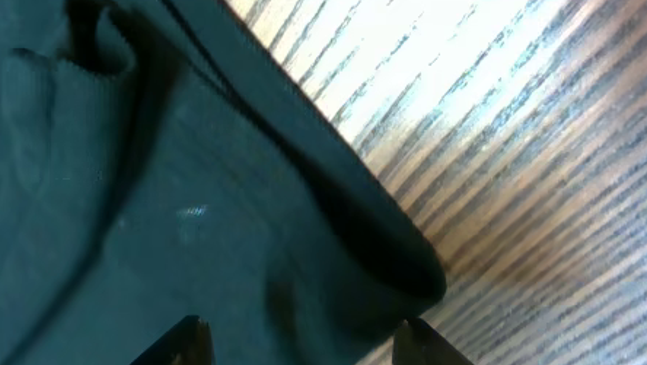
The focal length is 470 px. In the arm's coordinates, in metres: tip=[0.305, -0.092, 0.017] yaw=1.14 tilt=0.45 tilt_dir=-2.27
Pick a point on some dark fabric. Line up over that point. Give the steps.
Dark fabric: pixel (102, 183)
Going straight down, the gripper lands at: (343, 282)
Offset right in the image ~ -0.078 m
Offset up in the image ~ 0.014 m
Image right, in the arm's axes = (cos(yaw), sin(yaw)) = (cos(1.14), sin(1.14)) = (0.418, 0.909)
Image up, in the arm's axes = (-sin(yaw), cos(yaw)) = (-0.909, 0.418)
Move = offset right * image right + offset up * image up = -0.078 * (0.418, 0.909) + 0.014 * (-0.909, 0.418) = (-0.045, -0.065) m
Target = tip + move = (0.305, -0.092) + (-0.045, -0.065) = (0.260, -0.157) m
Distance to move = sqrt((-0.045)**2 + (-0.065)**2) = 0.079 m
Lined up to begin with (within 0.02 m)? 0.079 >= 0.02, so no
